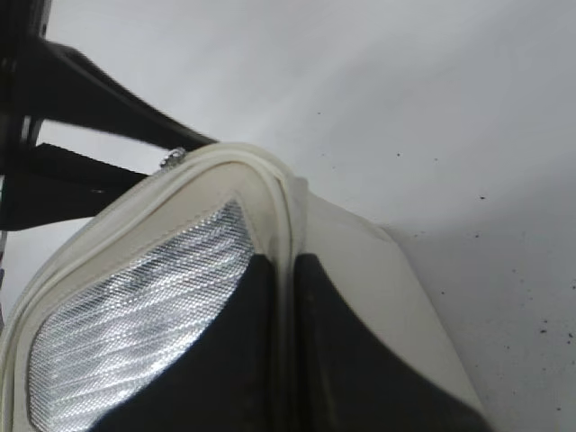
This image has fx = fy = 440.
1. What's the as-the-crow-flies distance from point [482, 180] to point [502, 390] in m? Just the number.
0.095
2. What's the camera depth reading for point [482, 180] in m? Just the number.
0.216
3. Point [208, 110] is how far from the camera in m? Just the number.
0.326
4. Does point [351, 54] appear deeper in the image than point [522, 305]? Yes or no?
yes
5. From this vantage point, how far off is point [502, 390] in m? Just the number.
0.194
